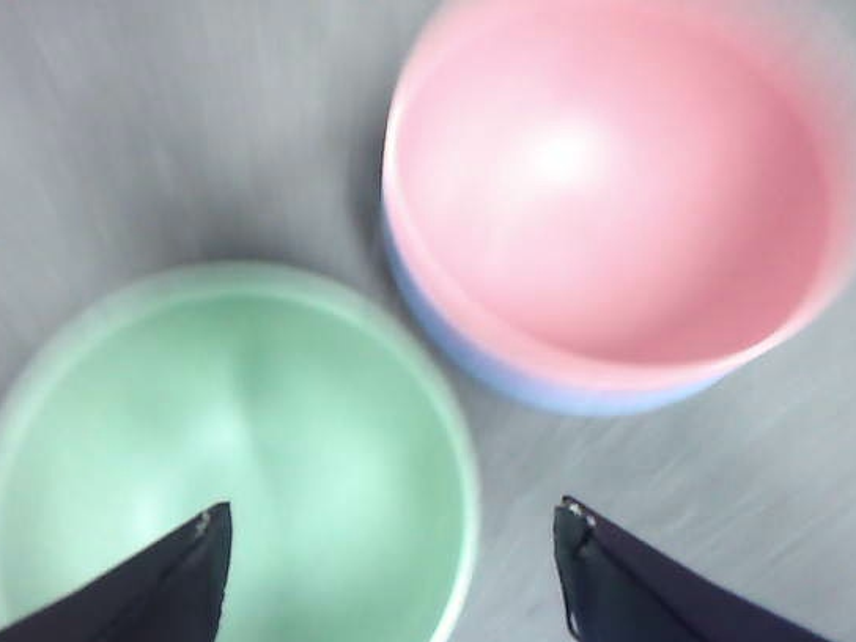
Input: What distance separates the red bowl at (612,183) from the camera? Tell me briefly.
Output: Estimated at 30.6 cm.
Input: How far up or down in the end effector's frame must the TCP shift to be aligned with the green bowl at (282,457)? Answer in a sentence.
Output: The up/down move of the end effector in its own frame that lines it up with the green bowl at (282,457) is 5.8 cm down.
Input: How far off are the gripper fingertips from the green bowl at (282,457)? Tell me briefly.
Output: 16.1 cm.
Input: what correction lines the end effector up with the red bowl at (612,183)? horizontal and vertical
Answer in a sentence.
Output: The offset is 9.3 cm to the right and 4.3 cm up.
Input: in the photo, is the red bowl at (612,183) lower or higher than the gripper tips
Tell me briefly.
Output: In the photo, the red bowl at (612,183) appears higher than the gripper tips.
